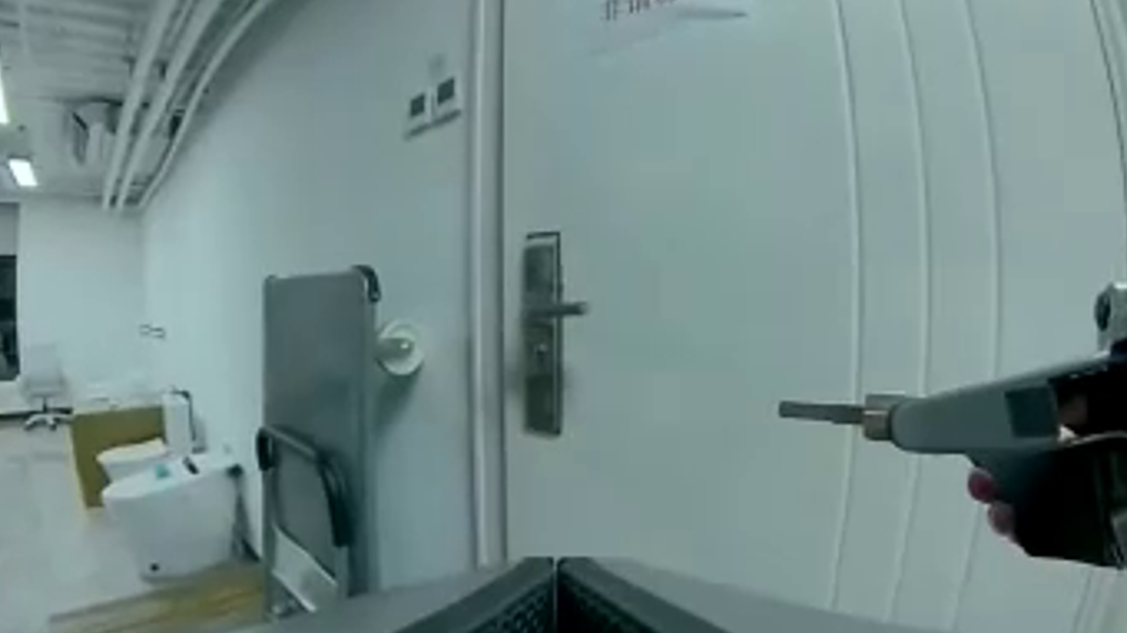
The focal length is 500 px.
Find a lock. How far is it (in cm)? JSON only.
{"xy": [541, 333], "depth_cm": 82.8}
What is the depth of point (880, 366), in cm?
51.7
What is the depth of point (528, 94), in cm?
84.1
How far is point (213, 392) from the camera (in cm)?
241.6
